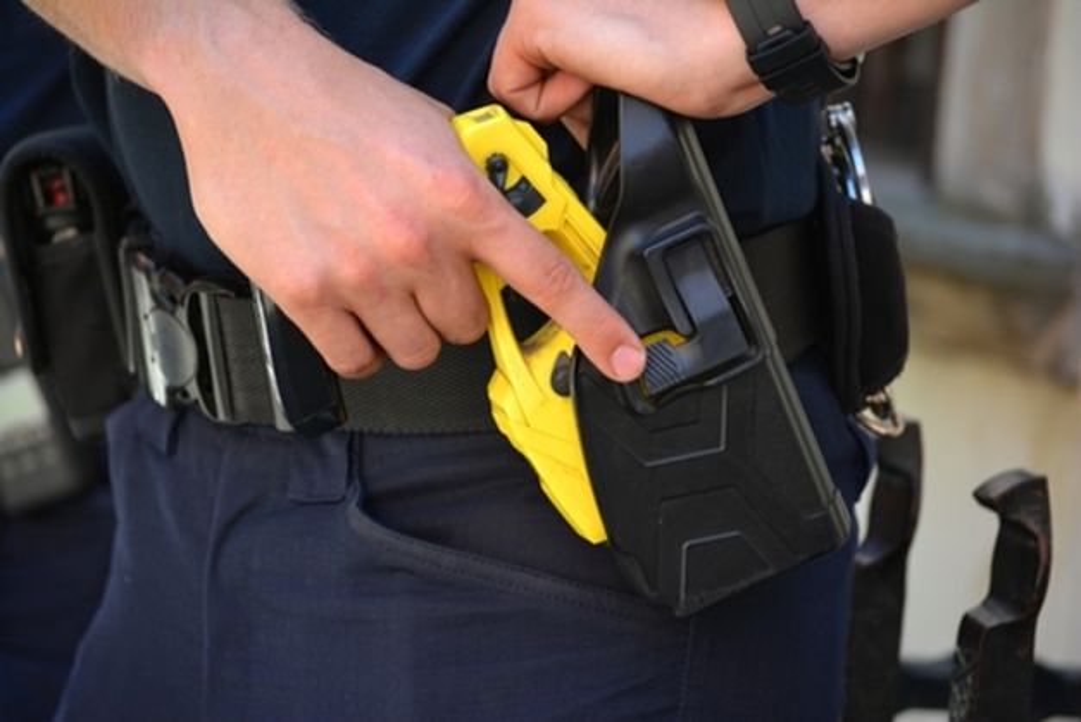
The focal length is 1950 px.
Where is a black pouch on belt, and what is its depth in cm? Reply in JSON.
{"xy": [862, 295], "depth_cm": 76.1}
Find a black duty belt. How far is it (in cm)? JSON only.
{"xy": [393, 400], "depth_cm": 69.6}
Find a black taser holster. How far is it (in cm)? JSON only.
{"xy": [697, 392], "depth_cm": 65.3}
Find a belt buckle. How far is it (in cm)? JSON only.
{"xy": [174, 333], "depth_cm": 74.9}
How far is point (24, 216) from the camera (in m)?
0.84
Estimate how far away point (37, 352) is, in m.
0.87
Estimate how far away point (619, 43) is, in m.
0.64
